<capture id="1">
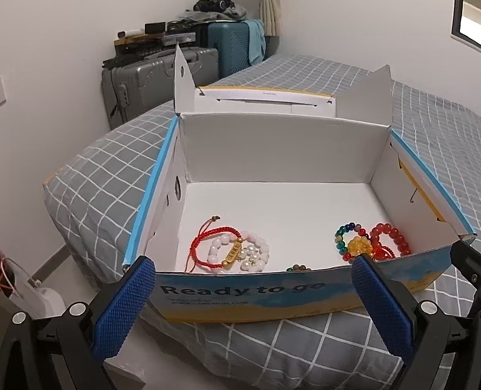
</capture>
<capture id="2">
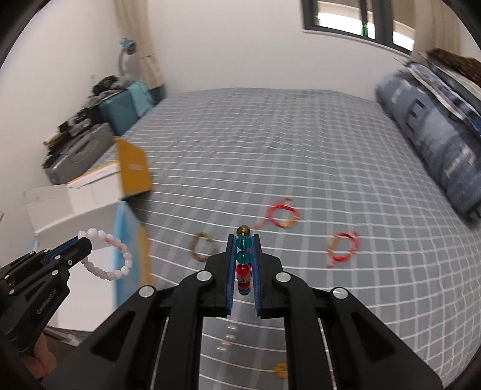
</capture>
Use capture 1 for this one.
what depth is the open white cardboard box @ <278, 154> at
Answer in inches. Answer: roughly 14.3 inches
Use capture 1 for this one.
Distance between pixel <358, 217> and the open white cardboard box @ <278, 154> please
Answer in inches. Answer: roughly 6.2 inches
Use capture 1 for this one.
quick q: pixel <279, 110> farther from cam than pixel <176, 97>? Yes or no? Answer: yes
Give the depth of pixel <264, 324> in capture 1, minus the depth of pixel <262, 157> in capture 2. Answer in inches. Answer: -13.2 inches
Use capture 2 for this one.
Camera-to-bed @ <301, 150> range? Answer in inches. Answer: roughly 23.2 inches
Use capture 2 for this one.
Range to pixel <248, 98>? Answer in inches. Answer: roughly 36.1 inches
